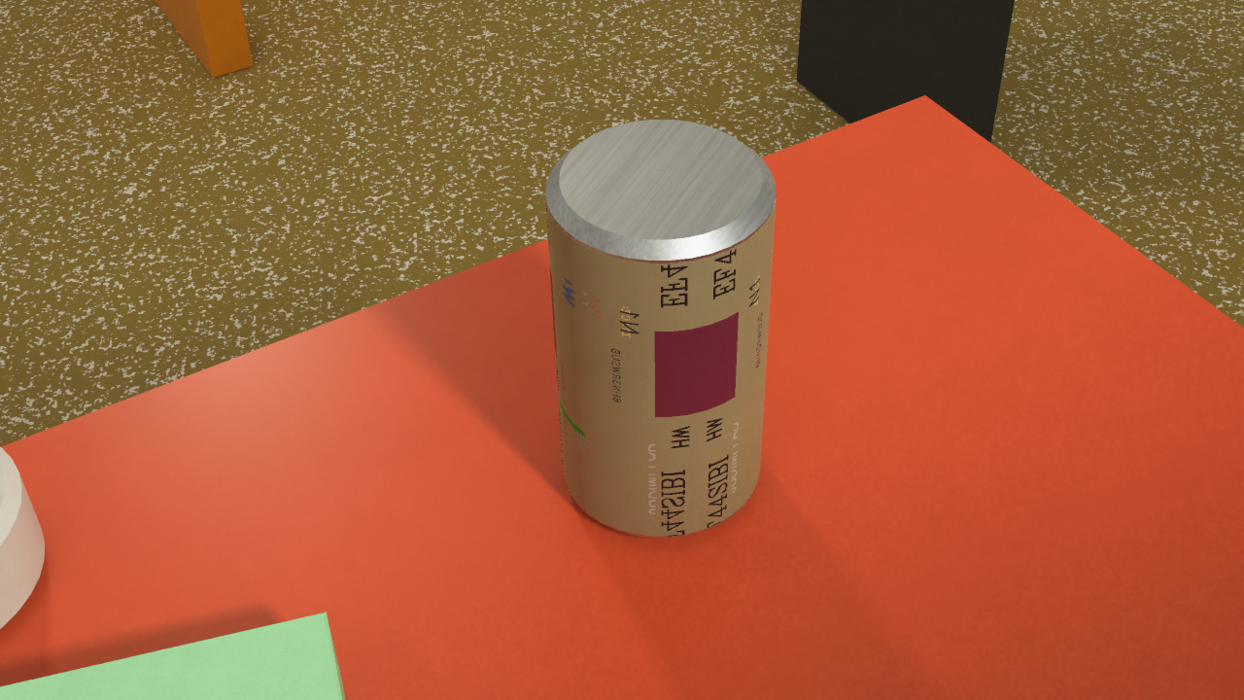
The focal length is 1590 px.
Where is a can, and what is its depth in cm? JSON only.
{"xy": [661, 323], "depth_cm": 44.6}
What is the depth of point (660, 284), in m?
0.436
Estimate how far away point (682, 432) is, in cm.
47.5
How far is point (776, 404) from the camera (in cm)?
55.7
